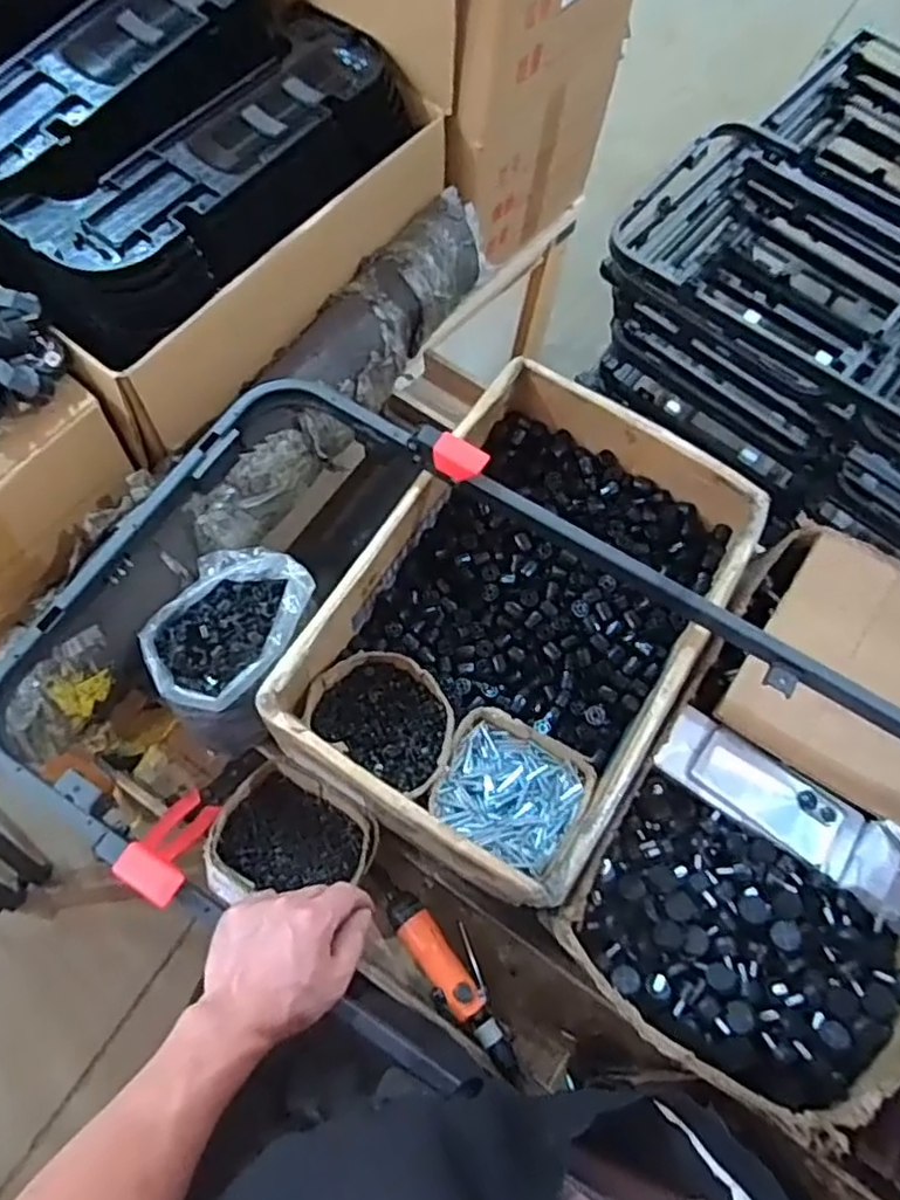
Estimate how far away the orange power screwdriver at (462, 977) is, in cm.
81.4
